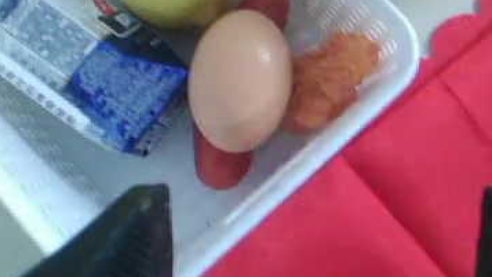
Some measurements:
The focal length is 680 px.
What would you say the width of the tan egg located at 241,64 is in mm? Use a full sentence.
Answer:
The width of the tan egg located at 241,64 is 40 millimeters.
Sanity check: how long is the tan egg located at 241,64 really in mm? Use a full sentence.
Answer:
From one end to the other, the tan egg located at 241,64 is roughly 56 millimeters.
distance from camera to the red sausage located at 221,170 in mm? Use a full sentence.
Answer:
From where the picture was taken, the red sausage located at 221,170 is about 293 millimeters away.
